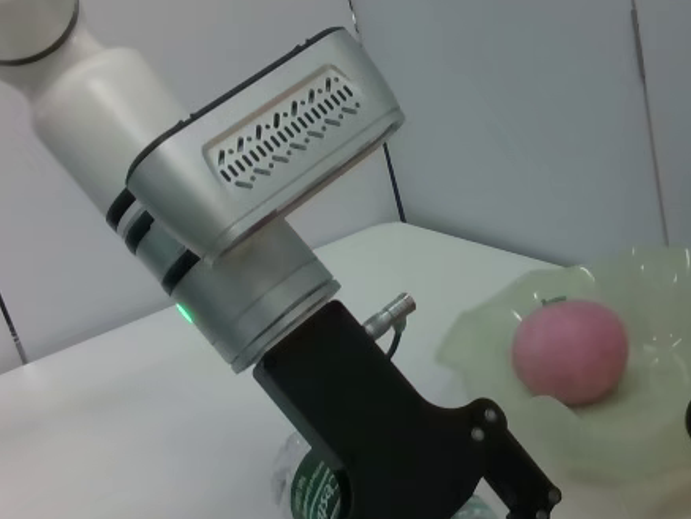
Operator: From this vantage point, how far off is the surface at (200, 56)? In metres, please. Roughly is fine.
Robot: 0.90 m
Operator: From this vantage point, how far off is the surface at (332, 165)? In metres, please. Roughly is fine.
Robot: 0.33 m
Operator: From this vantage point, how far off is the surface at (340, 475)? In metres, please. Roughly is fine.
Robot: 0.36 m
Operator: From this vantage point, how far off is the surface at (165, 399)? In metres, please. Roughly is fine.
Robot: 0.72 m
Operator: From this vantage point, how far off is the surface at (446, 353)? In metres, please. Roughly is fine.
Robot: 0.56 m
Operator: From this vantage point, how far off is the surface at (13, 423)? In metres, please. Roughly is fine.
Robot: 0.75 m
